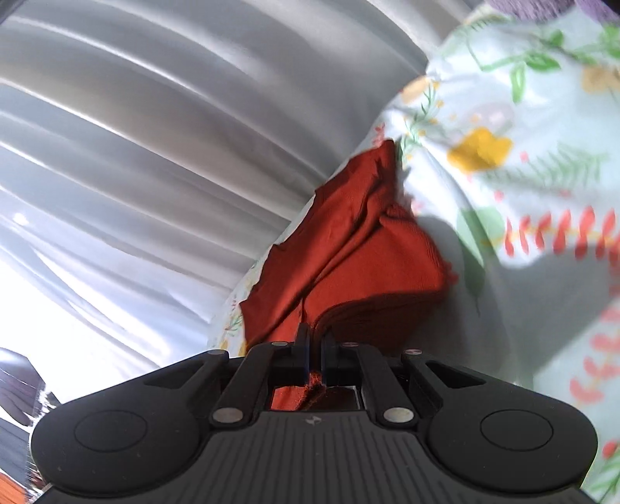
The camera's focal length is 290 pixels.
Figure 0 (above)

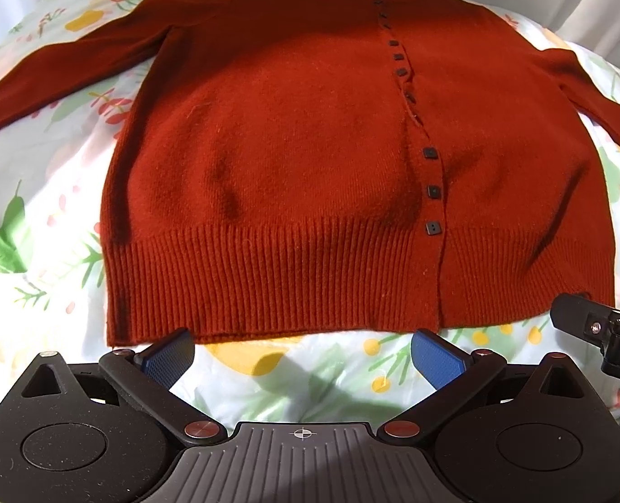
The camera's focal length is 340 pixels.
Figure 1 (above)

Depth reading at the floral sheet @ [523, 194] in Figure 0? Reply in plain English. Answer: The picture puts the floral sheet @ [523, 194] in Figure 0 at a depth of 181 mm.
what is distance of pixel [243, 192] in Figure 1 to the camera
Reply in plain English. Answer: The distance from the camera to pixel [243, 192] in Figure 1 is 215 mm.
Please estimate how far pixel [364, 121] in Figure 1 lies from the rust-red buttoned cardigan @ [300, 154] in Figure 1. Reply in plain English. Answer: The distance from pixel [364, 121] in Figure 1 to the rust-red buttoned cardigan @ [300, 154] in Figure 1 is 60 mm.
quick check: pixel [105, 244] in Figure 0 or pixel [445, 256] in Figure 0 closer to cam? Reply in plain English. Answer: Checking pixel [105, 244] in Figure 0 against pixel [445, 256] in Figure 0, the one with less depth is pixel [445, 256] in Figure 0.
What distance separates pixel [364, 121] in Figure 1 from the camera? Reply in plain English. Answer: Pixel [364, 121] in Figure 1 lies at roughly 247 mm from the camera.
